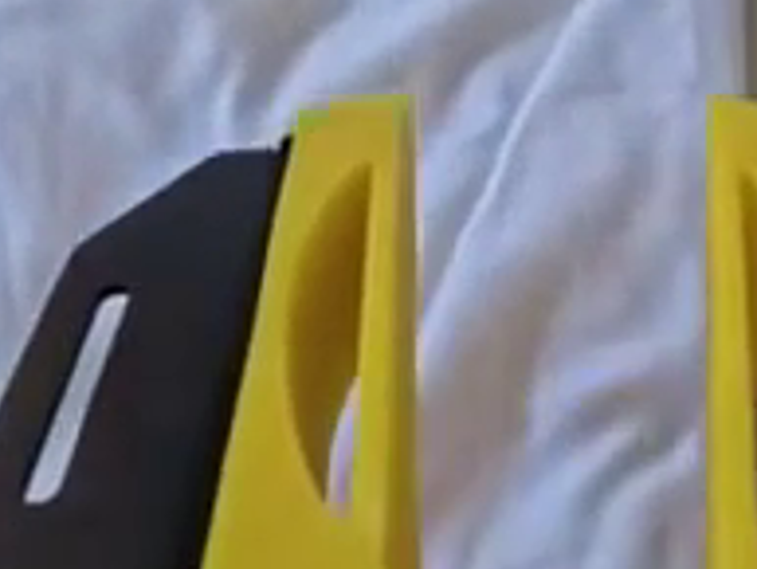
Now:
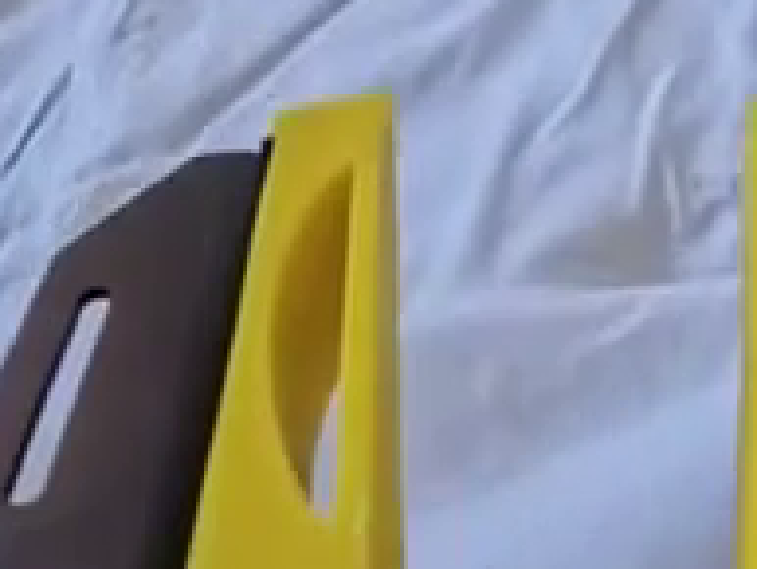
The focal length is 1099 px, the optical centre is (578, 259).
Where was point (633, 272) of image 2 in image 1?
hidden
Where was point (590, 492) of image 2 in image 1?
out of view
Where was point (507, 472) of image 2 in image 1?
out of view
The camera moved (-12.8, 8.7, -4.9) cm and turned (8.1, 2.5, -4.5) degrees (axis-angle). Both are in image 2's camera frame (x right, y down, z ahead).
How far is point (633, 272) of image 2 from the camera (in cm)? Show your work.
Match in image 1: hidden, so can't triangulate
Estimated depth ≈ 26.6 cm
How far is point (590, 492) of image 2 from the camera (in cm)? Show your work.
Match in image 1: out of view, so can't triangulate
Estimated depth ≈ 24.7 cm
